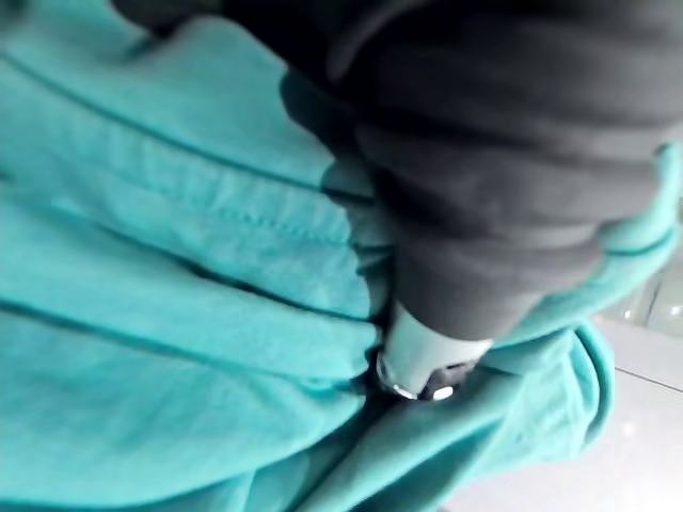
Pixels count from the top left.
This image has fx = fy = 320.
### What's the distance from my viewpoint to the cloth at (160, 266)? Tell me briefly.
The cloth at (160, 266) lies at roughly 7.0 cm from the camera.

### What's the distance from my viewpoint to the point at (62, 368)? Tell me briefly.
The point at (62, 368) lies at roughly 6.4 cm from the camera.

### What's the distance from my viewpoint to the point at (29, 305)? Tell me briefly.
The point at (29, 305) lies at roughly 6.3 cm from the camera.

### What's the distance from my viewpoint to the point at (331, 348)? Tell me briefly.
The point at (331, 348) lies at roughly 7.8 cm from the camera.

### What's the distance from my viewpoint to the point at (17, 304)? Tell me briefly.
The point at (17, 304) lies at roughly 6.2 cm from the camera.

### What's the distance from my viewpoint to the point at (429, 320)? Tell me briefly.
The point at (429, 320) lies at roughly 7.6 cm from the camera.

